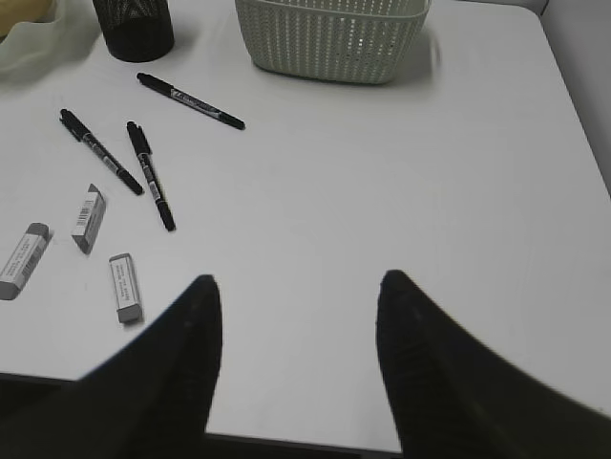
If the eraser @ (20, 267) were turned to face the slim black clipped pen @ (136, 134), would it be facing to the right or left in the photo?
right
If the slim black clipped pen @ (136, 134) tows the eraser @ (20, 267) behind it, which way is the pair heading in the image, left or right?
right
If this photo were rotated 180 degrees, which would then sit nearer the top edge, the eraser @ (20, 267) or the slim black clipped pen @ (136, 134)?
the eraser
